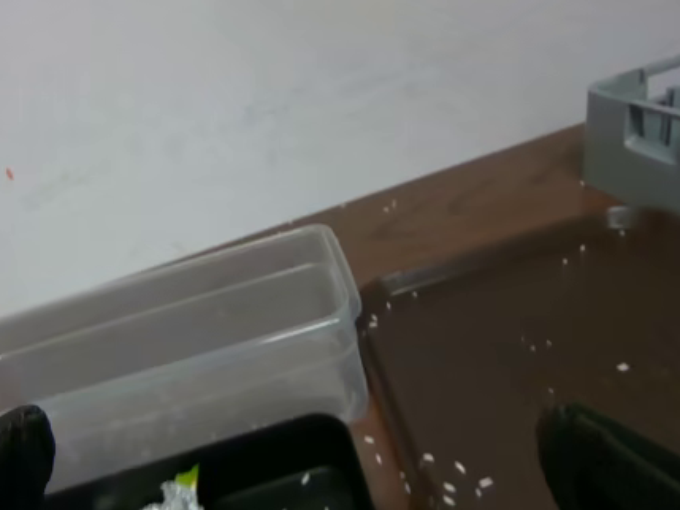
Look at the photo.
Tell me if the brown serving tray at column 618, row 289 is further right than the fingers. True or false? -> True
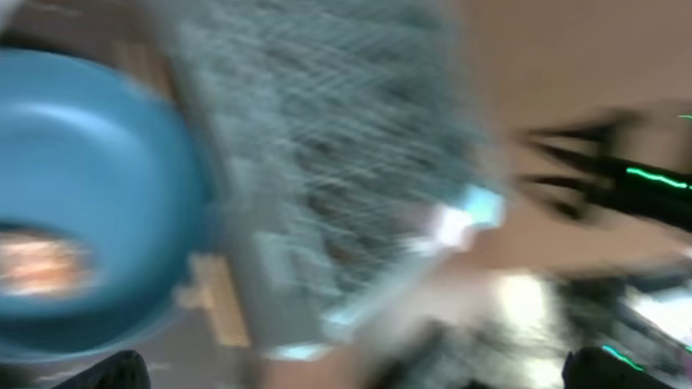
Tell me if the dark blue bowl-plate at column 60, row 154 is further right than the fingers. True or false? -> False
